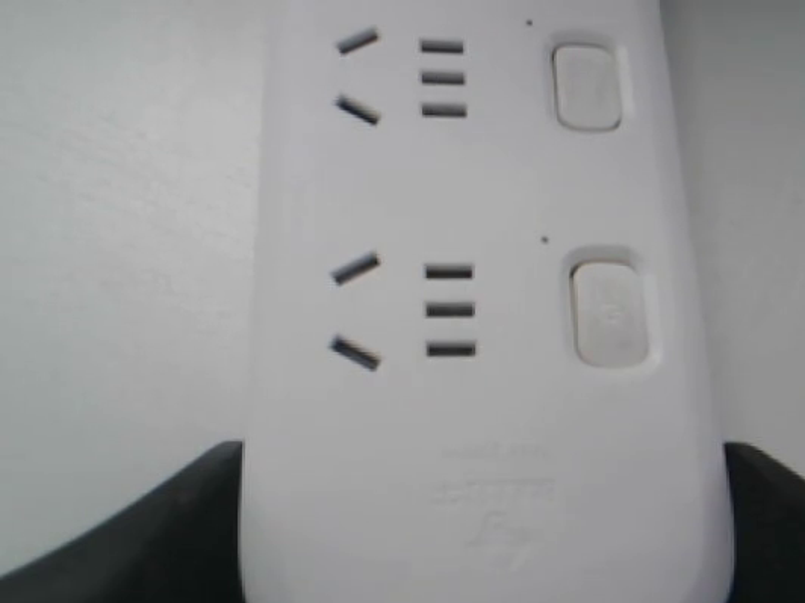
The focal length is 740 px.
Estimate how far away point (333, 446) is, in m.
0.101
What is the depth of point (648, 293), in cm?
11.6
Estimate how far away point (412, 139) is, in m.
0.119
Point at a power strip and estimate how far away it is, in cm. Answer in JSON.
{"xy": [486, 482], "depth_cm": 10.2}
